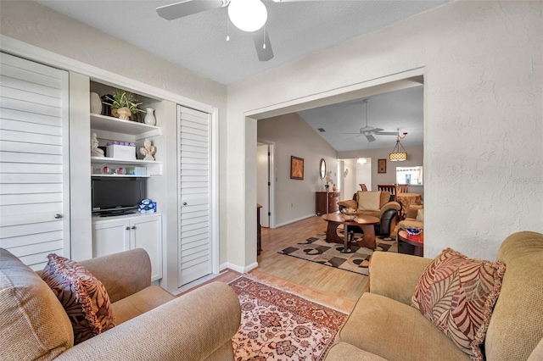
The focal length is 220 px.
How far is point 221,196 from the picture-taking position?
2.82 meters

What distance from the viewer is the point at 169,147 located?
7.52 feet

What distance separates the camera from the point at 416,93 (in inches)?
164

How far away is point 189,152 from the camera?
2492 millimetres

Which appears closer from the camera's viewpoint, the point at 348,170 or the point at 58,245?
the point at 58,245

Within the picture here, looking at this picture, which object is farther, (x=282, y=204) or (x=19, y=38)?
(x=282, y=204)

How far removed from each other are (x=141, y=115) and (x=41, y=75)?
849 millimetres

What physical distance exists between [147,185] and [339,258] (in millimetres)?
2705

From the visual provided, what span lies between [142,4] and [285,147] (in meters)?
4.20

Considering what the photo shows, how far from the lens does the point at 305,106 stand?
2412mm

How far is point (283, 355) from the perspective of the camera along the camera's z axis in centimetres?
145

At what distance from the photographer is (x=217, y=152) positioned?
8.98 ft

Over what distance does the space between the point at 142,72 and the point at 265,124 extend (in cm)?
299

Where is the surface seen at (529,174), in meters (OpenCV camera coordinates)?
(1.54, -0.04, 1.33)

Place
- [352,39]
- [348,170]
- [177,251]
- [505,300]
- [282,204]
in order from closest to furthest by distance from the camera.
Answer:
[505,300]
[352,39]
[177,251]
[282,204]
[348,170]

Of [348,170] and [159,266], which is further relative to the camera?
[348,170]

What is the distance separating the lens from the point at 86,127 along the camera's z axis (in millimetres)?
1758

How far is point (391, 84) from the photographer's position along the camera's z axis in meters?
1.85

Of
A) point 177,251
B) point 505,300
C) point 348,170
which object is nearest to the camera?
point 505,300

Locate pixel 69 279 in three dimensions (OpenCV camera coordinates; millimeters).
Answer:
(-794, 388, 872)

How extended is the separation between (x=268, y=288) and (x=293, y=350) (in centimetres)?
86

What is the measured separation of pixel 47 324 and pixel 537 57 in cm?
254

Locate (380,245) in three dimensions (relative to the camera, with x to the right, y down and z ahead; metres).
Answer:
(1.90, 1.13, 3.88)
